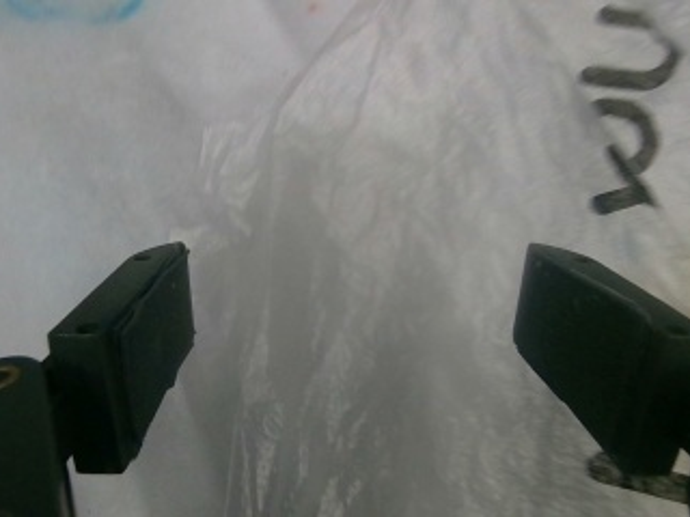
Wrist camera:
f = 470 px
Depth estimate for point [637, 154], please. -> About 17.8 cm from the camera.
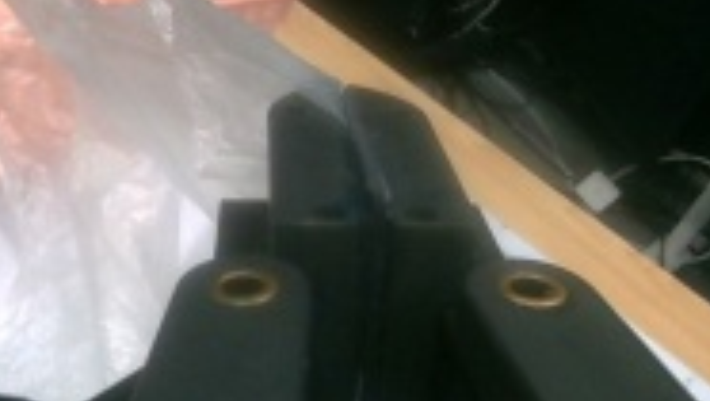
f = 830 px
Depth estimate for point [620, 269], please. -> About 51.9 cm from the camera.
